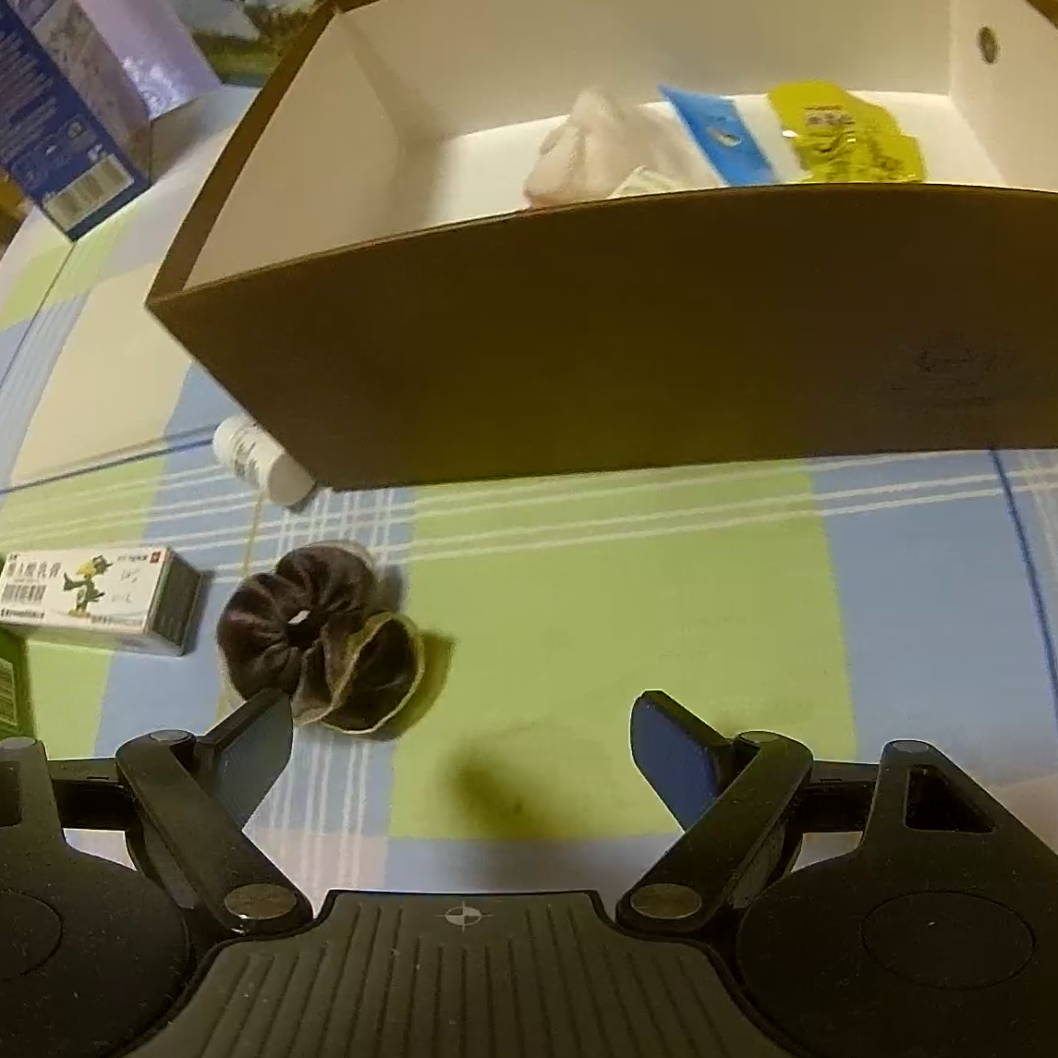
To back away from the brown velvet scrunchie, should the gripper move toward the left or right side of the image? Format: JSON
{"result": "right"}
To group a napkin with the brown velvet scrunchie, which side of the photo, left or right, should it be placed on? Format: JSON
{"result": "left"}
